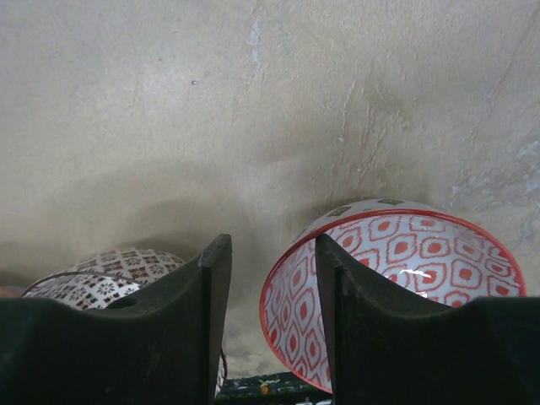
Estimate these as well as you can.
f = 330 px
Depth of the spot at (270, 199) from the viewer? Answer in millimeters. Around 191 millimeters
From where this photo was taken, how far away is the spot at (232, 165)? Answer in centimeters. Around 18.4 centimeters
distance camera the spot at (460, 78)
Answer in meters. Around 0.154 meters
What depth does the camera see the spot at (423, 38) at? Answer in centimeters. Around 14.7 centimeters
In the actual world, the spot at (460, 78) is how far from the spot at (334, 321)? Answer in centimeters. Around 12.8 centimeters
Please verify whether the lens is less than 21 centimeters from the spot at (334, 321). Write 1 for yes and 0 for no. 1
